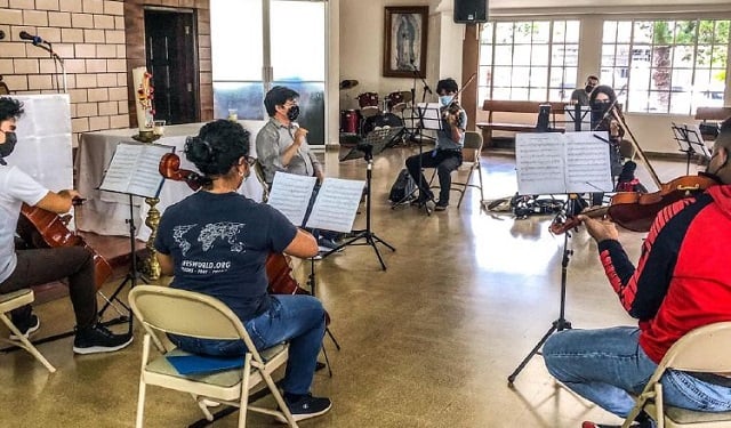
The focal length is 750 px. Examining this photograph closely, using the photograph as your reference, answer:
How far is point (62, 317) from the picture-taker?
4.06 m

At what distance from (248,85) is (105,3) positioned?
332 centimetres

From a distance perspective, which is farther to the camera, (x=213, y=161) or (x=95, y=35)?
(x=95, y=35)

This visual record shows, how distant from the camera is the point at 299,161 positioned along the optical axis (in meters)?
5.21

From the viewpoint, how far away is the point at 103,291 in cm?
454

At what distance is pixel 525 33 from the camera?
11.7m

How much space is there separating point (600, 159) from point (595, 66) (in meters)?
8.25

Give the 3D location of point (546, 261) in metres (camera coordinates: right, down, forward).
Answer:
(1.27, 0.34, 5.29)

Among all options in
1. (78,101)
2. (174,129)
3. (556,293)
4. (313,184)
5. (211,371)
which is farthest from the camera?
(78,101)

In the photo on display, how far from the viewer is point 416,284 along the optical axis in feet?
15.5

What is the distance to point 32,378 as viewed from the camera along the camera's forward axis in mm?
3316

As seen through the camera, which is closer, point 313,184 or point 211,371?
point 211,371

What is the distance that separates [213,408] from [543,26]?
387 inches

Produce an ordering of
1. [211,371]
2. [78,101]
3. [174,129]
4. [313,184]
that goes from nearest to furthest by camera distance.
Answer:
[211,371]
[313,184]
[174,129]
[78,101]

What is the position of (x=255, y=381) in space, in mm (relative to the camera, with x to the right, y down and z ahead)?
(-352, 536, 2408)

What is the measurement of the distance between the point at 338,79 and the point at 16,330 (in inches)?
343

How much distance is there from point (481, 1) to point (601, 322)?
5968mm

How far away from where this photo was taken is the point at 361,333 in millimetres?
3869

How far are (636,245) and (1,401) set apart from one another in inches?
179

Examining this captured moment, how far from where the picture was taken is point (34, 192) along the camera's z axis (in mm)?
3113

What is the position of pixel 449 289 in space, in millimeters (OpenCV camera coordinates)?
(516, 463, 4633)

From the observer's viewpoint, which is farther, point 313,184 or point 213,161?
point 313,184

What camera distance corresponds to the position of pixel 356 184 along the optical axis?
388 cm
